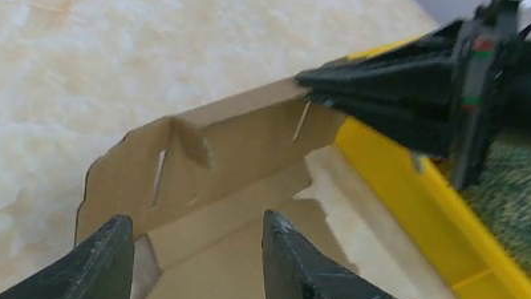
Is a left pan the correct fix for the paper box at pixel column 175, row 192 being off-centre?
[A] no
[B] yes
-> B
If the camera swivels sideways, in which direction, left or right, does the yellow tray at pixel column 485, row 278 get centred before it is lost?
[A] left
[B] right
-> B
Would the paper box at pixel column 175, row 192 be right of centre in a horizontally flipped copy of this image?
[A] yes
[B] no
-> A
